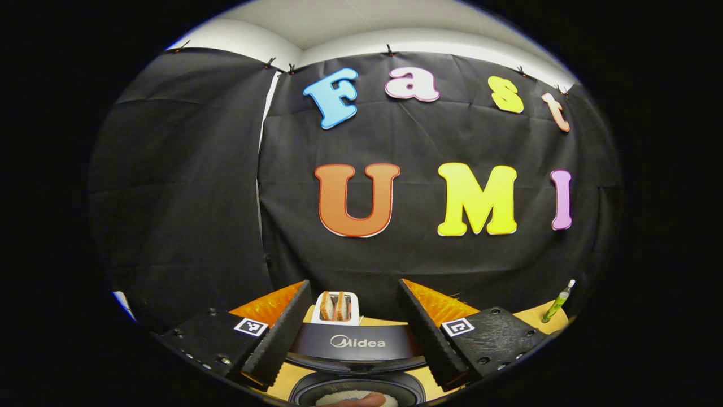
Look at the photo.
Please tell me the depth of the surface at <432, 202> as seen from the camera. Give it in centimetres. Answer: About 55.3 cm from the camera.
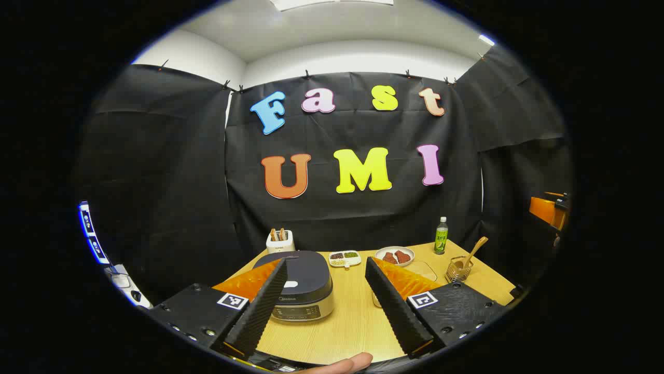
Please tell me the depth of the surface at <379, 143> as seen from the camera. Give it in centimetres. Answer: About 93.8 cm from the camera.
